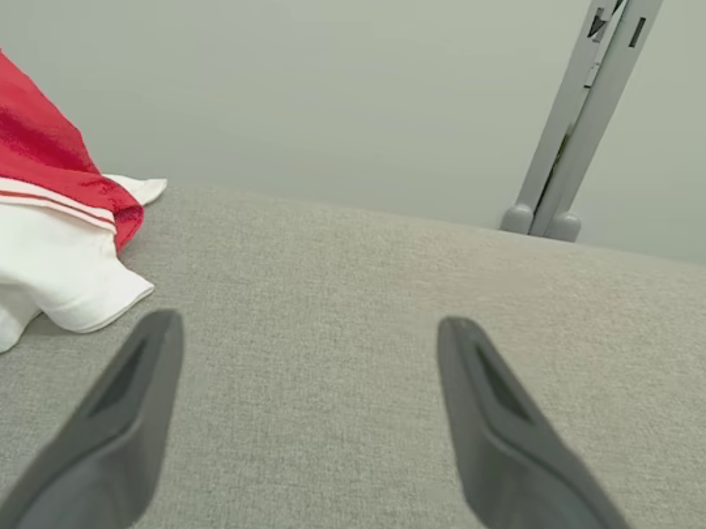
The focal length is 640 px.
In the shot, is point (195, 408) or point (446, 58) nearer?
point (195, 408)

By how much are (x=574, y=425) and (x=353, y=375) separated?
0.382 feet

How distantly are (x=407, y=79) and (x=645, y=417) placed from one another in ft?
1.90

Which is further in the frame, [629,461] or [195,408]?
[629,461]

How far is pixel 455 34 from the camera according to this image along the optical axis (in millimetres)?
806

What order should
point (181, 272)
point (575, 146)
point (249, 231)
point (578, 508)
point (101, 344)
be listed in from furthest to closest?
point (575, 146), point (249, 231), point (181, 272), point (101, 344), point (578, 508)

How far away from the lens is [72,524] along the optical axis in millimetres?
66

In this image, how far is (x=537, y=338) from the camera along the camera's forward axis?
1.298ft

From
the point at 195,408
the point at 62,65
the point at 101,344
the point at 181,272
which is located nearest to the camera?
the point at 195,408

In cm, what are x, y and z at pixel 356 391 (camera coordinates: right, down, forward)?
(0.1, 6.5, 32.3)

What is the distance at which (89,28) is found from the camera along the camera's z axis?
767 mm

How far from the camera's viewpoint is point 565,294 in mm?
453

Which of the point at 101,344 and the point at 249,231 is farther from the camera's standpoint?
the point at 249,231

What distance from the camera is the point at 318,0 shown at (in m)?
0.77

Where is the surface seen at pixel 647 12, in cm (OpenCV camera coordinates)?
(35.0, -30.1, 80.8)

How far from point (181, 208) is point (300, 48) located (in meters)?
0.41

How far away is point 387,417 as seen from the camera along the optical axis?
1.024 feet

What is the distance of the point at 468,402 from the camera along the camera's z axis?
0.294 ft

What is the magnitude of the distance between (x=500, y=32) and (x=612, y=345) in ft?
1.71

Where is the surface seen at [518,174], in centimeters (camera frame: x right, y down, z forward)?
(22.4, -12.3, 90.6)

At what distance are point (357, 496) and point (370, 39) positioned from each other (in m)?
0.65

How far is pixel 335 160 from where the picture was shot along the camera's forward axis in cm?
87.8

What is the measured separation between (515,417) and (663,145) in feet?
3.01
